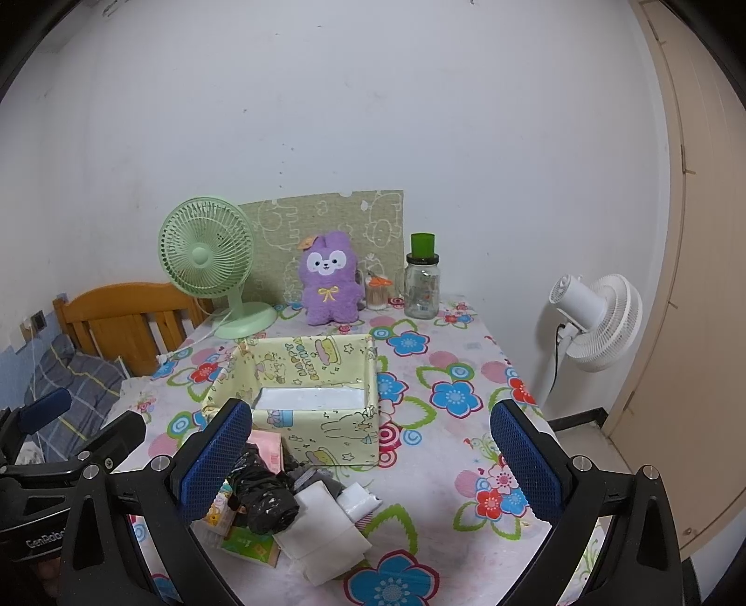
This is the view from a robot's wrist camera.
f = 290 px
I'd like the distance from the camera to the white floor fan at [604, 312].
56.4 cm.
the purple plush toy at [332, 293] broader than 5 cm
Yes.
